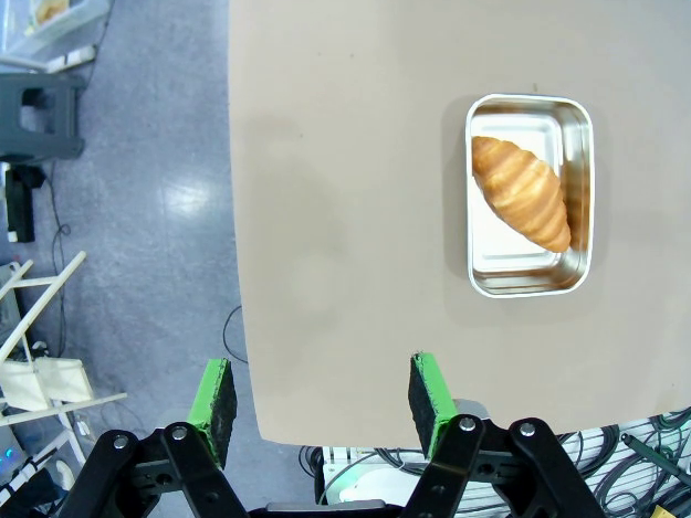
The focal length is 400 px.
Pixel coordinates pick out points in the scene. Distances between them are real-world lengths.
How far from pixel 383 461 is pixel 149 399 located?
1400 mm

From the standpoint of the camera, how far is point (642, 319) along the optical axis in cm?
40.1

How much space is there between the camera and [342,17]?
1.166 ft

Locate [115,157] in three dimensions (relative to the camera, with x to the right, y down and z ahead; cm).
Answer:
(-87.5, -39.3, 132.5)

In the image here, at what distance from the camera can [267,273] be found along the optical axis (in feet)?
1.40

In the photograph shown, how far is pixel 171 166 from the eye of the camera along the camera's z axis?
1321mm

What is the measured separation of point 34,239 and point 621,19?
6.735 feet

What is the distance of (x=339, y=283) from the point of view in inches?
16.62

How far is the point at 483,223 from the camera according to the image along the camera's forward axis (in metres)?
0.39

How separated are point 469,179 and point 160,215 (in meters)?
1.29

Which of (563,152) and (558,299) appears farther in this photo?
(558,299)

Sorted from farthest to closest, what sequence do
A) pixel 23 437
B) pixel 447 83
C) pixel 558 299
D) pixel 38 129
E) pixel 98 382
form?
pixel 23 437 → pixel 98 382 → pixel 38 129 → pixel 558 299 → pixel 447 83

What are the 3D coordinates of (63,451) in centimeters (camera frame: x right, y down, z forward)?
(-167.0, 113.6, 176.3)

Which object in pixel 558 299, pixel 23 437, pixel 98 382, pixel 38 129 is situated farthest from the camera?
pixel 23 437

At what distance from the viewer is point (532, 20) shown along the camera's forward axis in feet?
1.10

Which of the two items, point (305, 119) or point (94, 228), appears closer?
point (305, 119)

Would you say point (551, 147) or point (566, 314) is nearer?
point (551, 147)

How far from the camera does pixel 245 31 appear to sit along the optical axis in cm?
36.5

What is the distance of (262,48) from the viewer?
1.208 feet

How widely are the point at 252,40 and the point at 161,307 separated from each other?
132.4 cm

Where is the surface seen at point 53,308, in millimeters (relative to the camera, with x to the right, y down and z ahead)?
(-1354, 225, 1509)

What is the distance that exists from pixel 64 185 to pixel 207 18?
2.913ft

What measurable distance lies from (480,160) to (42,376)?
193.0 centimetres
